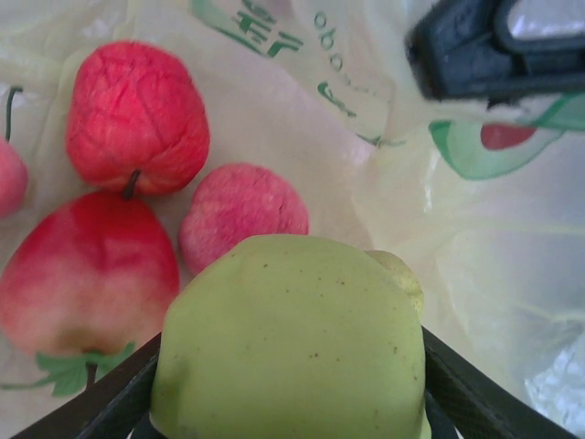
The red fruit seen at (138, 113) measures 5.6 cm across.
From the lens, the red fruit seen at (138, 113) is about 14.1 cm away.
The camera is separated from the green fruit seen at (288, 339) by 7.1 cm.
